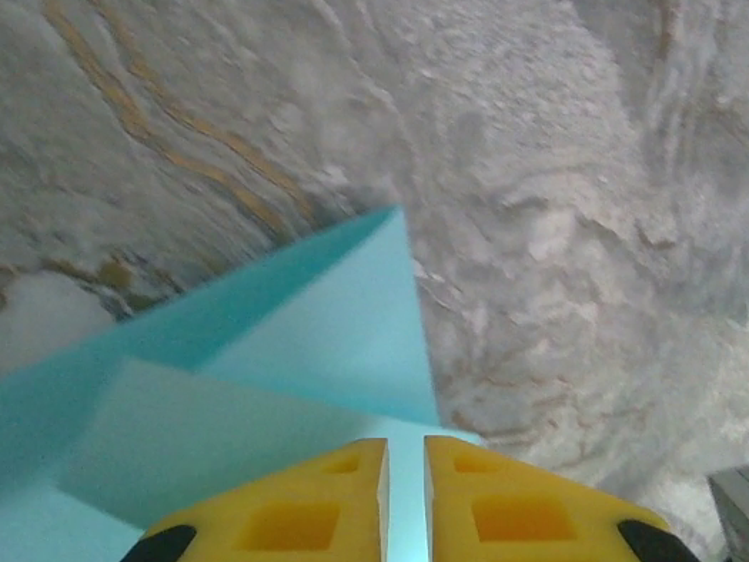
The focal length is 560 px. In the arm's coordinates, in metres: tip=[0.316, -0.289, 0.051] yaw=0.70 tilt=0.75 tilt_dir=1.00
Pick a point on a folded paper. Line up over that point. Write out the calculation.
Folded paper: pixel (260, 384)
Spot straight below the gripper: (310, 404)
Offset right in the picture ≈ -0.010 m
Offset up in the picture ≈ 0.007 m
Picture right, in the arm's axes = (cos(yaw), sin(yaw)) = (cos(0.70), sin(0.70)) = (0.765, 0.644)
Picture up, in the arm's axes = (-sin(yaw), cos(yaw)) = (-0.644, 0.765)
Move = offset right · picture right + offset up · picture up = -0.010 · (0.765, 0.644) + 0.007 · (-0.644, 0.765) = (-0.012, -0.001) m
Target = tip + move = (0.316, -0.289) + (-0.012, -0.001) = (0.304, -0.290) m
Distance to move = √((-0.012)² + (-0.001)²) = 0.012 m
Lined up already (within 0.02 m)? 0.012 < 0.02, so yes
